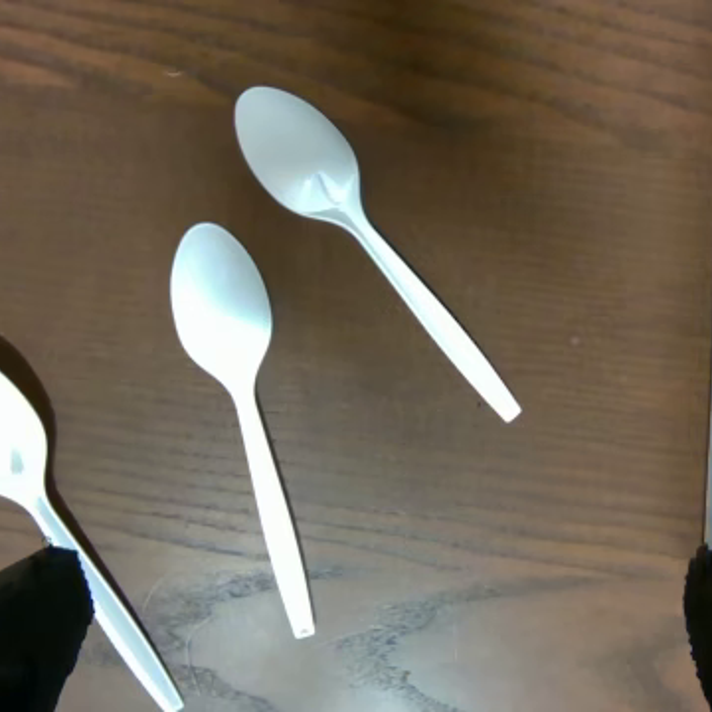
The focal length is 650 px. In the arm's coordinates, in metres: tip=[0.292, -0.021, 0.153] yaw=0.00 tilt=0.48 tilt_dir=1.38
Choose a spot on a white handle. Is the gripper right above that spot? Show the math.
White handle: pixel (266, 483)
Spot straight below the gripper: (334, 446)
Gap right in the picture ≈ -0.027 m
Gap up in the picture ≈ -0.015 m
Picture right, in the arm's axes = (cos(yaw), sin(yaw)) = (cos(0.00), sin(0.00)) = (1.000, 0.000)
Picture up, in the arm's axes = (-sin(yaw), cos(yaw)) = (0.000, 1.000)
Move = gap right · picture right + gap up · picture up = -0.027 · (1.000, 0.000) + (-0.015) · (0.000, 1.000) = (-0.027, -0.015) m
Target = tip + move = (0.292, -0.021) + (-0.027, -0.015) = (0.265, -0.036) m
Length of the move = √((-0.027)² + (-0.015)²) = 0.031 m
Lined up (within 0.02 m)? 0.031 ≥ 0.02, so no
